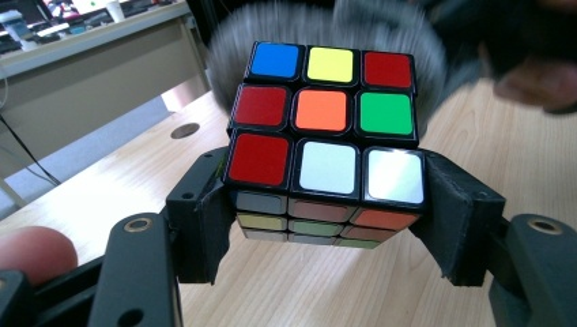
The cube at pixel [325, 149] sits 0.085 m from the camera.
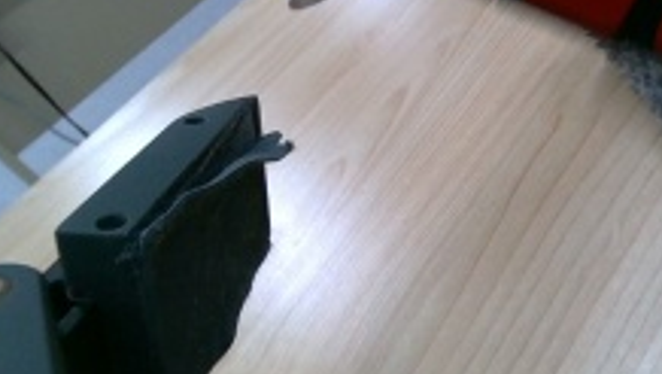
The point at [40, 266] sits 0.389 m from the camera.
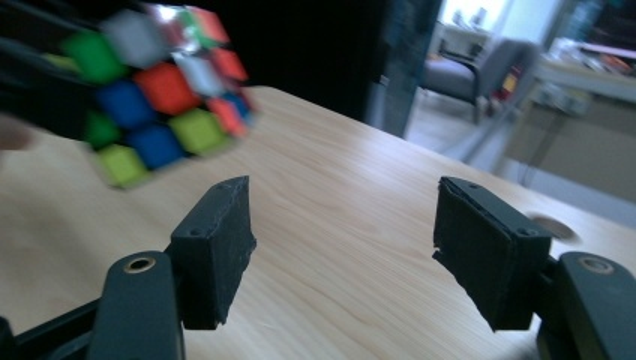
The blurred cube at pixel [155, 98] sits 0.121 m from the camera.
